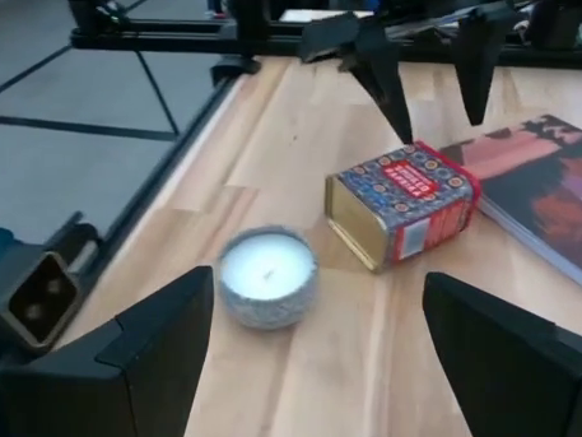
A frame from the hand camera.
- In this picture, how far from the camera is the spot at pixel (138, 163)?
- Looks like 66.2 in.
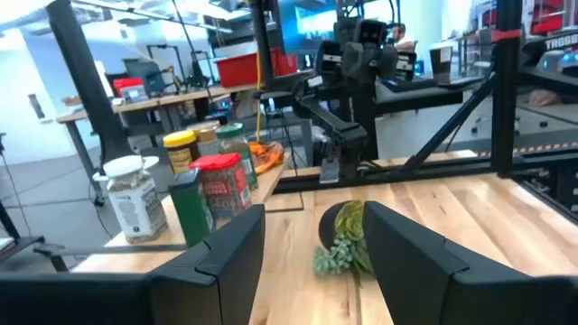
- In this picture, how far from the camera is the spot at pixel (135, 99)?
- Looks like 113.1 in.
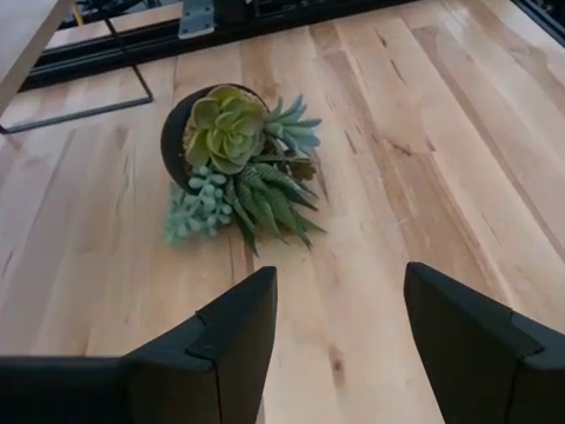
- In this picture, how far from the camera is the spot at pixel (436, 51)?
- Looks like 17.4 in.
